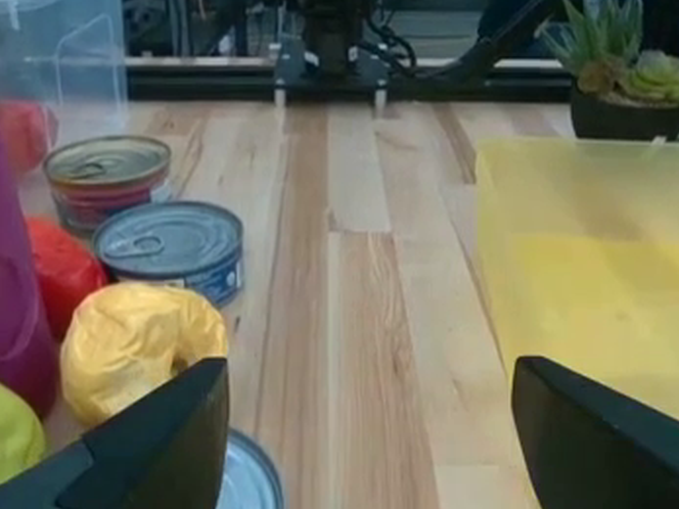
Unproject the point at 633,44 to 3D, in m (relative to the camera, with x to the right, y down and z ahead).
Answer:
(0.245, -0.175, 0.534)

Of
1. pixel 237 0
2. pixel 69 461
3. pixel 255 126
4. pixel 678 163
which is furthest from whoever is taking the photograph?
pixel 237 0

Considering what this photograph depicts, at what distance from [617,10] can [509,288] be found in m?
0.335

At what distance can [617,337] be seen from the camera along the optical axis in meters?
0.341

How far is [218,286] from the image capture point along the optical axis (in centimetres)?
35.1

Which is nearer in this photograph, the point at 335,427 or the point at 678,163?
the point at 335,427

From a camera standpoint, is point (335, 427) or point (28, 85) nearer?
point (335, 427)

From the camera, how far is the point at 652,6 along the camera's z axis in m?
0.657

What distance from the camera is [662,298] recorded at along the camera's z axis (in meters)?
0.373

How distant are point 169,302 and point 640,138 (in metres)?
0.433

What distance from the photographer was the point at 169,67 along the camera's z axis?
72.6 cm

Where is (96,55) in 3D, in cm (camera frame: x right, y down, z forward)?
(-20.6, -16.8, 53.2)

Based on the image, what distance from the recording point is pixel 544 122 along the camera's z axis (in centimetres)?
63.7

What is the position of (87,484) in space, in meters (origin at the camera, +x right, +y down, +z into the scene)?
(-0.024, 0.022, 0.060)

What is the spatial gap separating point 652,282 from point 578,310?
62mm

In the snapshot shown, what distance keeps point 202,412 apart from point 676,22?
735mm

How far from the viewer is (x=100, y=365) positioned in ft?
0.775

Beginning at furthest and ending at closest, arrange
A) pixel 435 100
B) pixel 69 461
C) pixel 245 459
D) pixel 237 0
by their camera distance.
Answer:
1. pixel 237 0
2. pixel 435 100
3. pixel 245 459
4. pixel 69 461

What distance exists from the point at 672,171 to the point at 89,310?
36.4 centimetres

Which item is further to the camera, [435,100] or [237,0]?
[237,0]

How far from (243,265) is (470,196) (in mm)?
191

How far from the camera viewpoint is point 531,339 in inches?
12.00

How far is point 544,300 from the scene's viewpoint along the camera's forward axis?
1.218 ft
